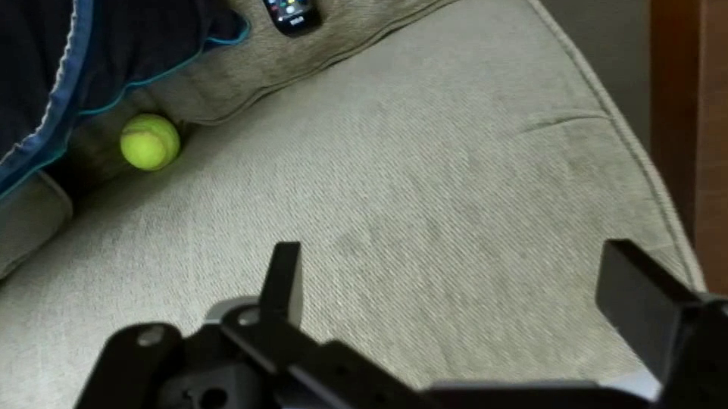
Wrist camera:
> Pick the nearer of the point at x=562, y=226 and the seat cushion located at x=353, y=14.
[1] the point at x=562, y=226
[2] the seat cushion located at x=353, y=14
1
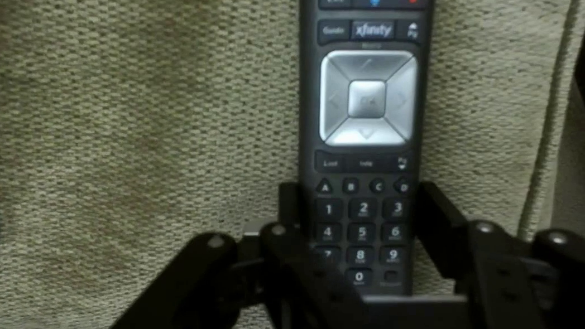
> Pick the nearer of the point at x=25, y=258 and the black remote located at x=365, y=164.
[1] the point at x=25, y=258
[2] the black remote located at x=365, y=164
2
